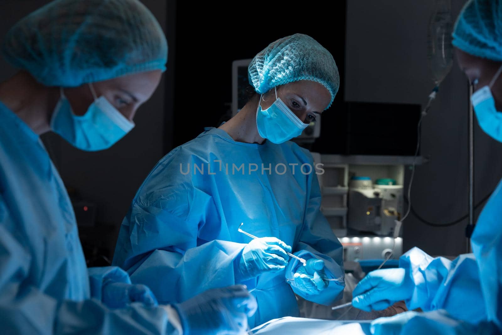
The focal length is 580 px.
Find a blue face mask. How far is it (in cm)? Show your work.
Location: (90, 124)
Endpoints: (50, 119), (131, 129)
Apparent size = sqrt((131 - 50)^2 + (129 - 119)^2) = 82 px
Real size: about 14.5 cm
Distance = focal length * real size / apparent size = 580 * 14.5 / 82 = 102.6 cm
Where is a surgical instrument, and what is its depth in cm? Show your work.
Location: (255, 237)
Endpoints: (238, 228), (306, 263)
Apparent size = sqrt((306 - 238)^2 + (263 - 228)^2) = 76 px
Real size: about 18.5 cm
Distance = focal length * real size / apparent size = 580 * 18.5 / 76 = 141.2 cm
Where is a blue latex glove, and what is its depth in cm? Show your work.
Location: (382, 289)
Endpoints: (352, 300), (411, 278)
Apparent size = sqrt((411 - 352)^2 + (300 - 278)^2) = 63 px
Real size: about 14.2 cm
Distance = focal length * real size / apparent size = 580 * 14.2 / 63 = 130.7 cm
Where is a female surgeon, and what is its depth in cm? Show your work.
Location: (244, 192)
Endpoints: (182, 301), (320, 45)
Apparent size = sqrt((320 - 182)^2 + (301 - 45)^2) = 291 px
Real size: about 70.8 cm
Distance = focal length * real size / apparent size = 580 * 70.8 / 291 = 141.1 cm
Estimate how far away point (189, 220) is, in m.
1.33
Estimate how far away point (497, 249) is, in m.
1.07
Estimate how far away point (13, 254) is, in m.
0.94
